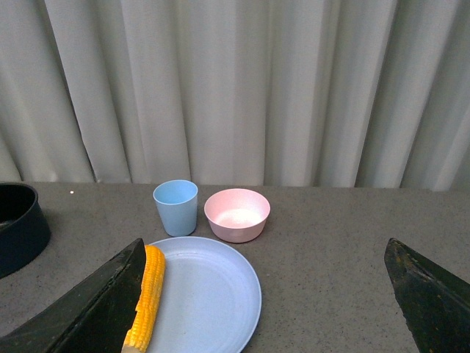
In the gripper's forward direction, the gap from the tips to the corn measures 12.0 centimeters.
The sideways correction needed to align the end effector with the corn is 12.0 centimeters left.
